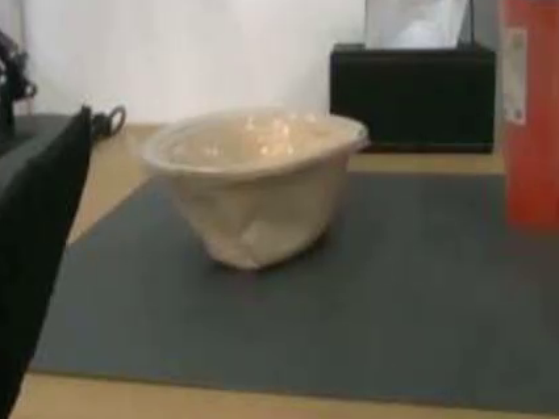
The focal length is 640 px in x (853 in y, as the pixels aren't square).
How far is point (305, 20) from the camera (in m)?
0.935
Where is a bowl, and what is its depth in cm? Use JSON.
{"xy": [254, 176], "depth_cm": 42.3}
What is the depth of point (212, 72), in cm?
96.7
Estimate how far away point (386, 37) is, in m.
0.800
